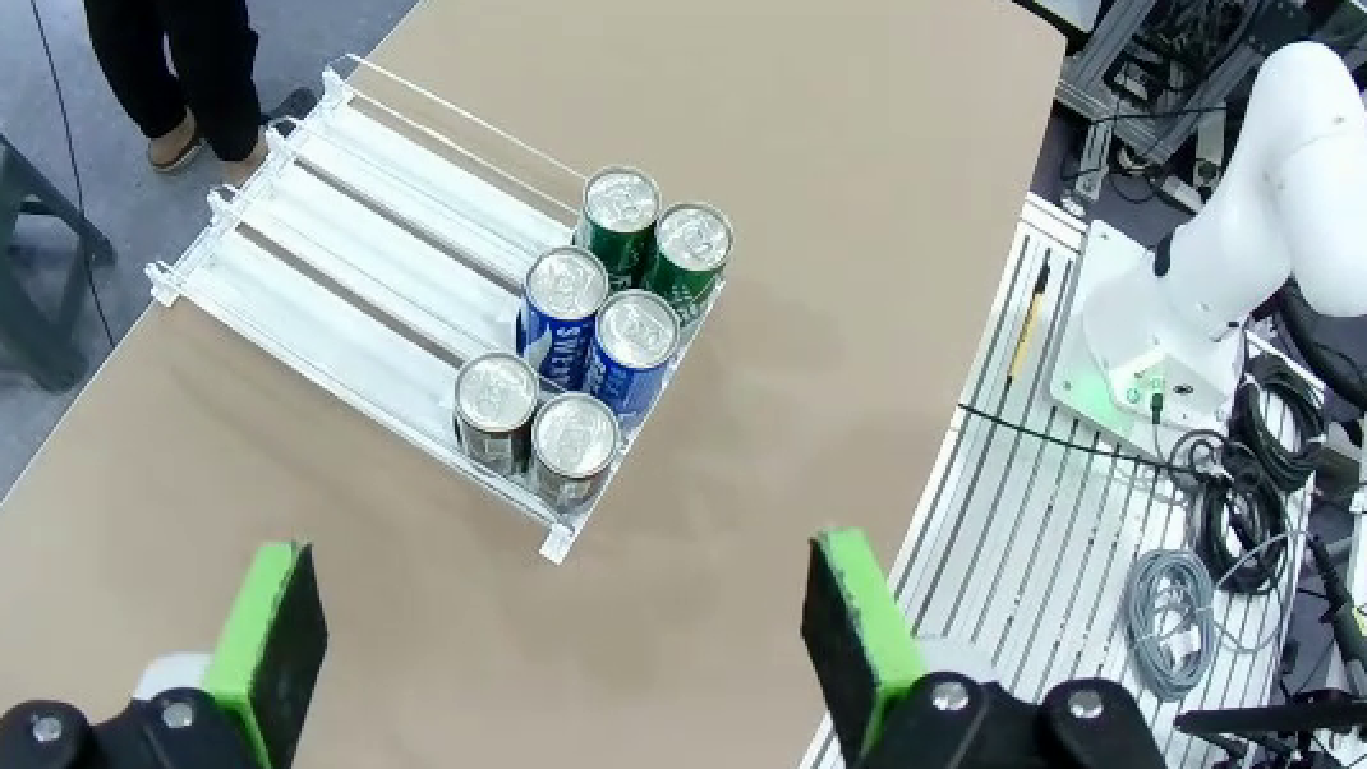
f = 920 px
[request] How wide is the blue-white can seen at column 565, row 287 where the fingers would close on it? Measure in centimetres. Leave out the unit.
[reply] 4.5
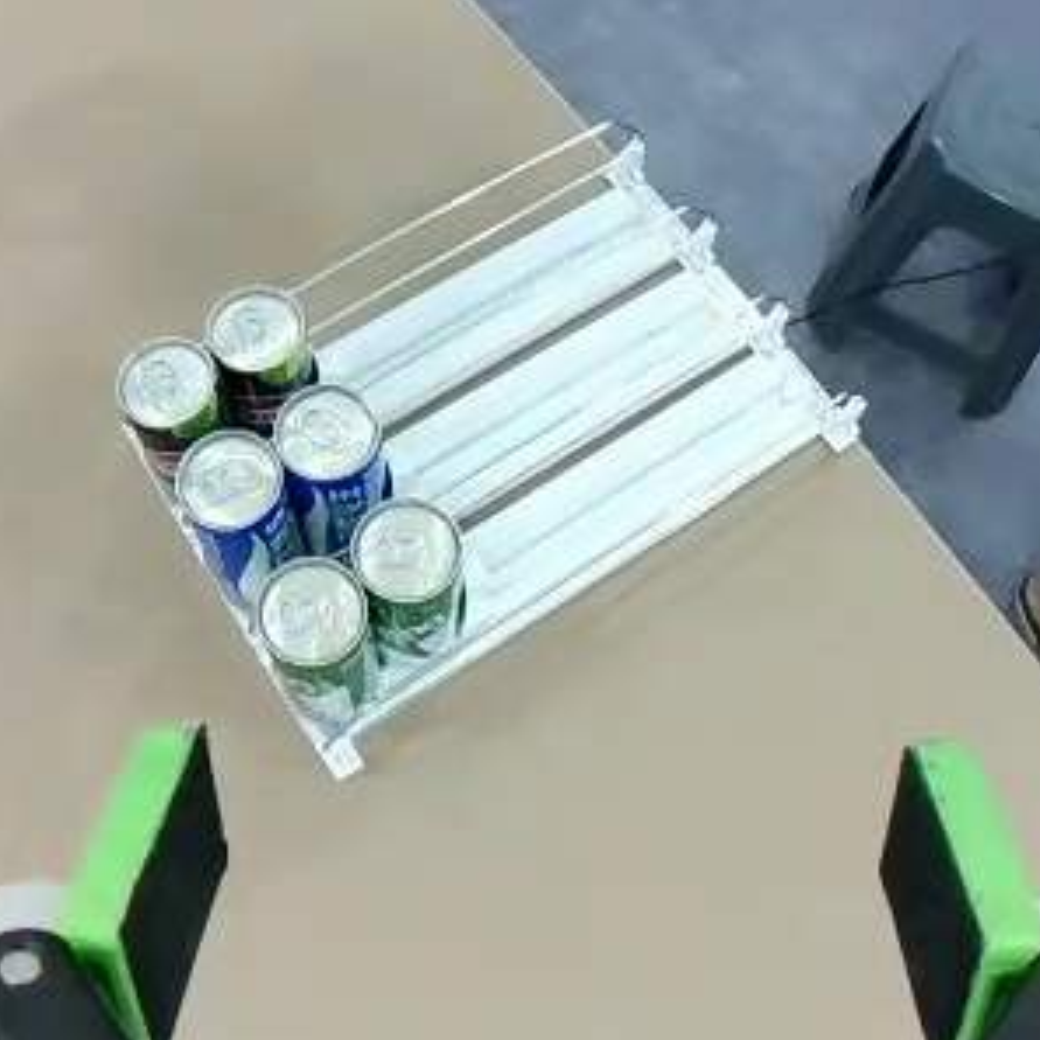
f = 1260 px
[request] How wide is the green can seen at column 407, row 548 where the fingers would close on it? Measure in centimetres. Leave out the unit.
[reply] 4.5
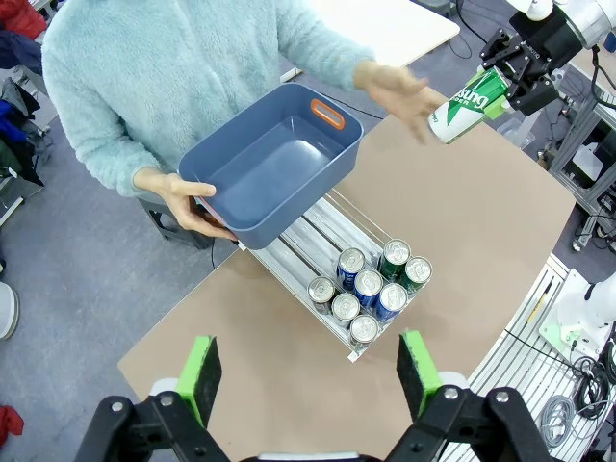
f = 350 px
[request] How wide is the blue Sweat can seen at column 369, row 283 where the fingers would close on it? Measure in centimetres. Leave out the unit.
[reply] 4.7
